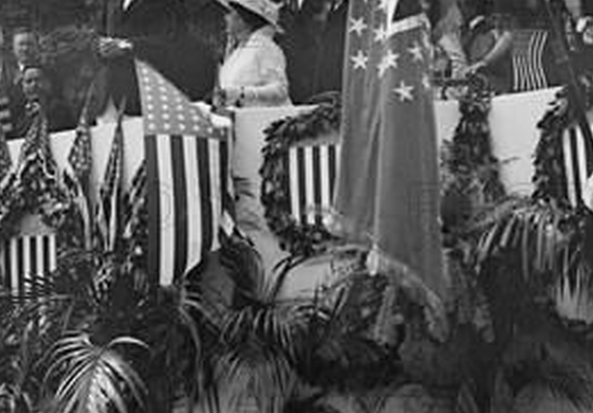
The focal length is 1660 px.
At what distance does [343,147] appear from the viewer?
8.81 m

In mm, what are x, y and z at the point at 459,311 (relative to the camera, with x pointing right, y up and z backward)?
(839, -539, -8701)

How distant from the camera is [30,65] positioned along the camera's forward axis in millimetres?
12285

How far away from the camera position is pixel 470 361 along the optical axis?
346 inches

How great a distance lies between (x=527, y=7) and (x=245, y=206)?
207 centimetres

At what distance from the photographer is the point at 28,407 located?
10.2 metres

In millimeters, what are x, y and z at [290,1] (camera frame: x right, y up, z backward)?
(-49, 1858, -14984)

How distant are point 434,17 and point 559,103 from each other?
0.83m

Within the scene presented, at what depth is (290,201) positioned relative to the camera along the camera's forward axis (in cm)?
988

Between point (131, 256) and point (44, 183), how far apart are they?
3.90 ft

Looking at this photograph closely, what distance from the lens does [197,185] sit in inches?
373

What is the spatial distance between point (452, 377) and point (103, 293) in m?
2.25

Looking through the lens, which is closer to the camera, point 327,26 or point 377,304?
point 377,304

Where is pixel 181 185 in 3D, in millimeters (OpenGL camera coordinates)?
(-654, 116, -9417)

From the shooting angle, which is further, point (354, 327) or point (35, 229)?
point (35, 229)

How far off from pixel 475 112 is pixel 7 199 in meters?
3.40

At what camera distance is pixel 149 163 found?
940 cm

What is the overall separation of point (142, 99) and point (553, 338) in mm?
2626

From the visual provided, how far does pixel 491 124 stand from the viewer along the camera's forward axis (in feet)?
30.4

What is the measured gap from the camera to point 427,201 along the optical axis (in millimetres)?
8482

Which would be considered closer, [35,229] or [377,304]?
[377,304]
